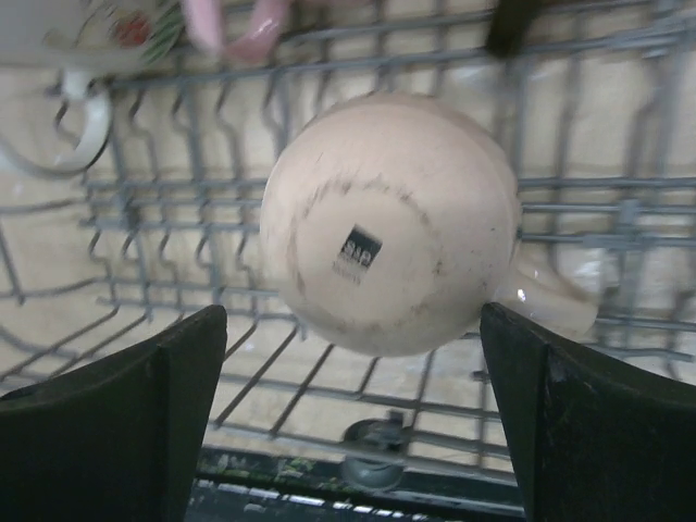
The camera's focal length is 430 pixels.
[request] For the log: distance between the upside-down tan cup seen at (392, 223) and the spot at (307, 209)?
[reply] About 2.7 cm, straight-line.
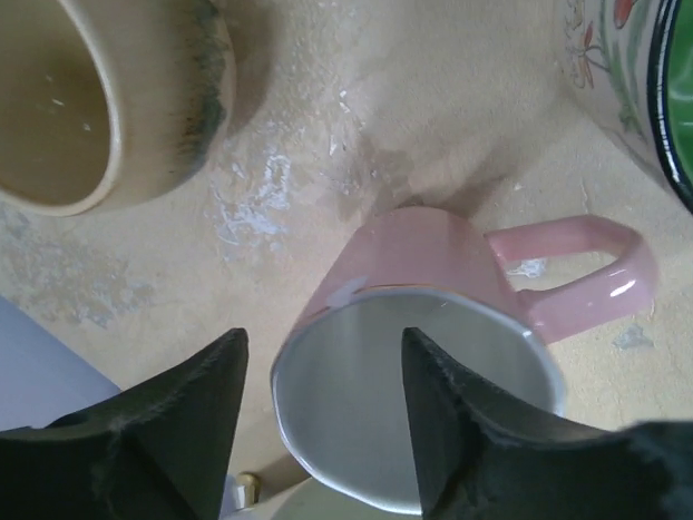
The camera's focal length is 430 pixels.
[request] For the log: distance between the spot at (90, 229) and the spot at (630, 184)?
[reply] About 30.0 cm, straight-line.
